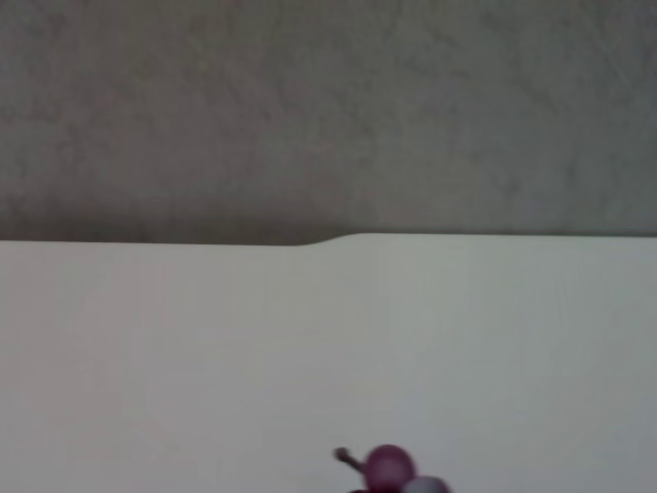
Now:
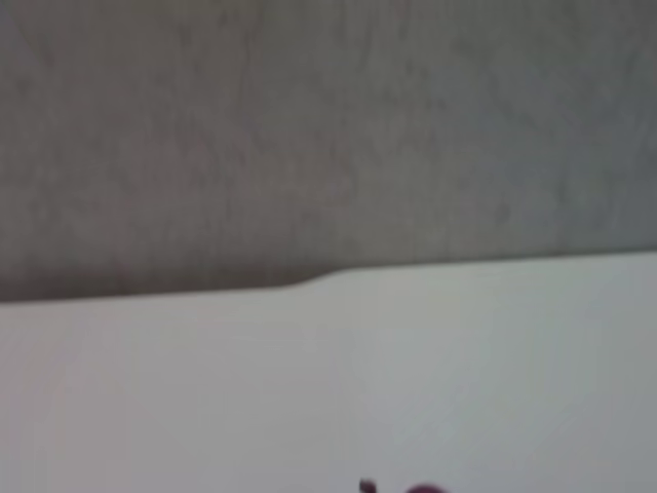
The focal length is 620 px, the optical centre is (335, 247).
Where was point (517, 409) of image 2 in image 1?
[514, 373]
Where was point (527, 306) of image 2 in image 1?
[528, 278]
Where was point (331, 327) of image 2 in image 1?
[340, 285]
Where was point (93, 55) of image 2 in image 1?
[124, 3]
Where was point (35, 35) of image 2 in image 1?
out of view
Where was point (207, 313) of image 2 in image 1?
[222, 264]
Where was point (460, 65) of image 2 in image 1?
[485, 39]
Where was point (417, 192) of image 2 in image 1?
[431, 161]
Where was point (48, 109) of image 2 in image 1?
[76, 53]
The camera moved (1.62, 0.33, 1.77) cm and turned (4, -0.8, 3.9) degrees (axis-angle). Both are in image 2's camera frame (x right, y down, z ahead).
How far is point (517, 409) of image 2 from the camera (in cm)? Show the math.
Match in image 1: (514, 373)
Lens distortion: small
With the camera's turn undone = (514, 373) rotated by (-4, 0.8, -3.9) degrees = (536, 406)
Parallax in x = 536 - 517 = 19 px
Pixels from centre = 536 - 335 = 201 px
Depth = (focal length * move right - pixels from centre * move ahead) / parallax = (620 * 1.62 - 201 * 1.77) / 19 = (1004.4 - 355.77) / 19 = 648.63 / 19 = 34.1 cm
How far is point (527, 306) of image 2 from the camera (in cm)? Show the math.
Match in image 1: (528, 278)
Lens distortion: small
With the camera's turn undone = (528, 278) rotated by (-4, 0.8, -3.9) degrees = (542, 308)
Parallax in x = 542 - 527 = 15 px
Pixels from centre = 542 - 335 = 207 px
Depth = (focal length * move right - pixels from centre * move ahead) / parallax = (620 * 1.62 - 207 * 1.77) / 15 = (1004.4 - 366.39) / 15 = 638.01 / 15 = 42.5 cm
